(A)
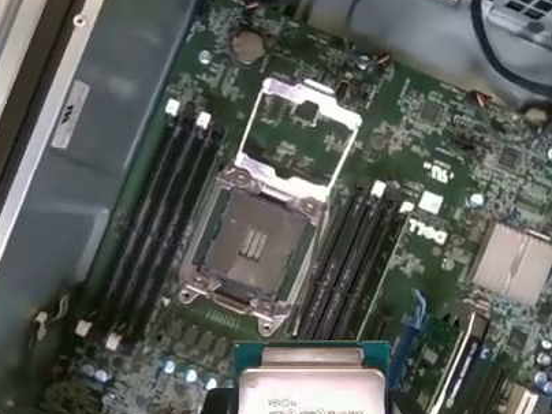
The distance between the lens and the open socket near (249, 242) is 34 cm.
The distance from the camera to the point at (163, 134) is 34 cm.
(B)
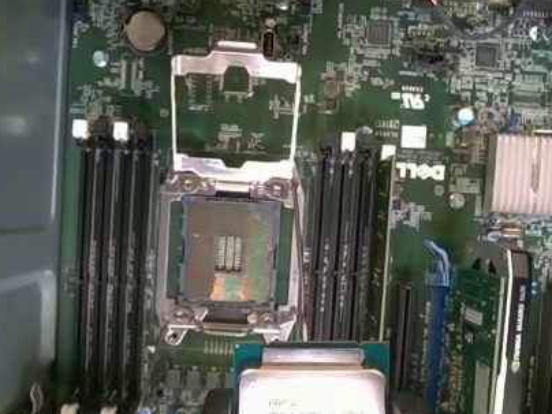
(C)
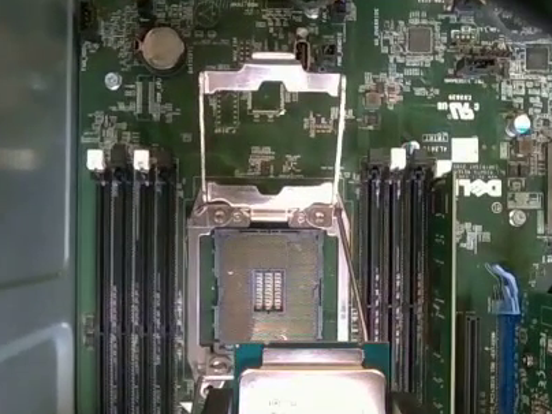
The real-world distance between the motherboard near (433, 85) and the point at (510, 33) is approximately 5 cm.
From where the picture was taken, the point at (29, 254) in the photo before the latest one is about 25 cm away.
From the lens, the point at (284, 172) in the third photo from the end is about 35 cm away.
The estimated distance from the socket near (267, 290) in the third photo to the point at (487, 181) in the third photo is 12 cm.
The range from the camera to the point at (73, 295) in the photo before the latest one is 28 cm.
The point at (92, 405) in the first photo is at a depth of 34 cm.
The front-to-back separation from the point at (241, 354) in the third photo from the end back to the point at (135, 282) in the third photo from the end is 19 cm.
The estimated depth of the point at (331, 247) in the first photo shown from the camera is 34 cm.
